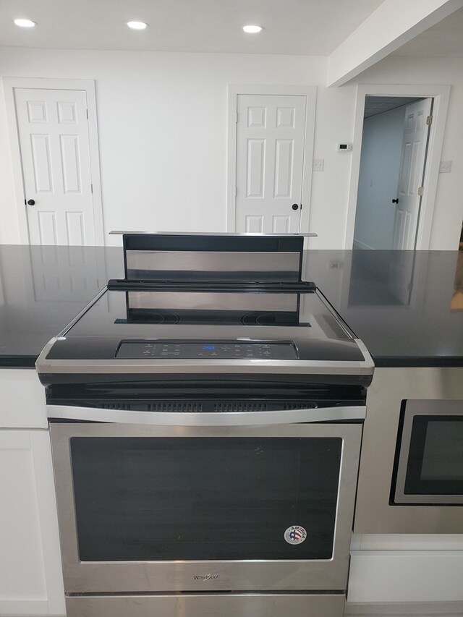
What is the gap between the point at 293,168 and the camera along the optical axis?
4285 millimetres

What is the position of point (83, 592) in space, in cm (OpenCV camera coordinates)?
(-37, 71, 109)

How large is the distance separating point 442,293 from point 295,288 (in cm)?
46

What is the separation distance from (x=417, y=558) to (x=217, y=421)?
682 millimetres

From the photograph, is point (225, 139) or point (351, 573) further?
point (225, 139)

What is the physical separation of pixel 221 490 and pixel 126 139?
3.90m

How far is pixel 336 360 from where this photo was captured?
91 centimetres

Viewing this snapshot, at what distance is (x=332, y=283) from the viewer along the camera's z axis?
4.88 feet

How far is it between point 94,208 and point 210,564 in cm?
388

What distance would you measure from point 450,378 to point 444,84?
4.16 metres

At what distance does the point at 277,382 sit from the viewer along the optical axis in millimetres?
932

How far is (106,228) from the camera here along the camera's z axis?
14.5 feet

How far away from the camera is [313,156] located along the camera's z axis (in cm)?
427

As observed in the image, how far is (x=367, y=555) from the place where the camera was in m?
1.12

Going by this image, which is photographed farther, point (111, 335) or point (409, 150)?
point (409, 150)

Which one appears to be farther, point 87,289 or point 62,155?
point 62,155

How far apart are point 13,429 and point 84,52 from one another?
13.2 ft

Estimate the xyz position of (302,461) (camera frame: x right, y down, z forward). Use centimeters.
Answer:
(16, 35, 100)

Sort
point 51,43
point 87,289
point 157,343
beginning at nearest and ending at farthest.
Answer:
point 157,343 < point 87,289 < point 51,43

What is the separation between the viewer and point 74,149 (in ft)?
13.8

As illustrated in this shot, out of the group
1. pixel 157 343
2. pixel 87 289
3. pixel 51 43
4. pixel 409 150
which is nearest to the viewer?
pixel 157 343

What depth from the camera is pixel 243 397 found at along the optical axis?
3.12 ft

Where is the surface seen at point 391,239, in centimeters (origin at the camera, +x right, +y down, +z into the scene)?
(211, -91, 577)
